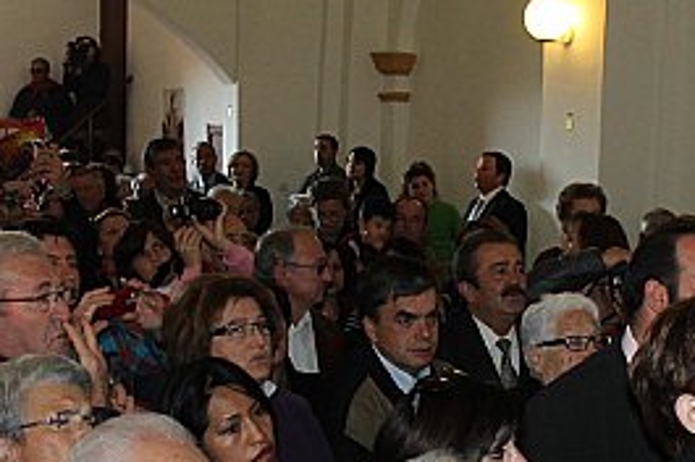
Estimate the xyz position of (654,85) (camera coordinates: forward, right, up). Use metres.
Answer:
(9.45, 1.86, 0.89)

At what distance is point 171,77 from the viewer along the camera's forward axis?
1671cm

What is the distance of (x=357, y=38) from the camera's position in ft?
42.0

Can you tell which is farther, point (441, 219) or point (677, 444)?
point (441, 219)

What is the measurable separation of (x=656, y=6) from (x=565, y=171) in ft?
3.80

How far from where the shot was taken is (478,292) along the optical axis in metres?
5.41

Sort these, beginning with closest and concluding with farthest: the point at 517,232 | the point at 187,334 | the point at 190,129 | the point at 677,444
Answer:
the point at 677,444, the point at 187,334, the point at 517,232, the point at 190,129

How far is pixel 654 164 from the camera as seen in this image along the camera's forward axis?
31.0ft

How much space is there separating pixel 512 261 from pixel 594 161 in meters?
4.14

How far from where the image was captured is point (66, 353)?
4188mm

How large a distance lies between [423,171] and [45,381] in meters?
7.55

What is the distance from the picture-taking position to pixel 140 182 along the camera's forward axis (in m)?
11.1

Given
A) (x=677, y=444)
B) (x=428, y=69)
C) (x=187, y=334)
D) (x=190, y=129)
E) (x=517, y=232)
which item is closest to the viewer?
(x=677, y=444)

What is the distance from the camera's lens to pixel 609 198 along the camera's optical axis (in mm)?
9418

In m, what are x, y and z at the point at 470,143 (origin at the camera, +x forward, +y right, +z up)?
(12.22, 0.97, 0.69)

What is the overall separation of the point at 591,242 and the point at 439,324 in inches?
74.2

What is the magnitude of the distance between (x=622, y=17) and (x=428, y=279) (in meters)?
5.12

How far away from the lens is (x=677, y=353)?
253cm

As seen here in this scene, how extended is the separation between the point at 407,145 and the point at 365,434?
8655mm

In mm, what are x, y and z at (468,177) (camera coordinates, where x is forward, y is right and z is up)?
(12279, 950, 422)

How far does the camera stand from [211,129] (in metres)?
14.3

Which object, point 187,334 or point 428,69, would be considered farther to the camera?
point 428,69

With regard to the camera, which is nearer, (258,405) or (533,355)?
(258,405)
